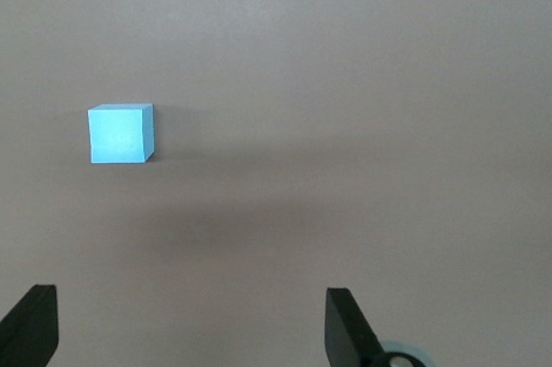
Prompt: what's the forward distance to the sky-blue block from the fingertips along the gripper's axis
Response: around 33.5cm

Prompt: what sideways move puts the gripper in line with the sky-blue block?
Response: left: 10.1cm

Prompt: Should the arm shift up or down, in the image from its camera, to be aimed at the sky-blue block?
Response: up

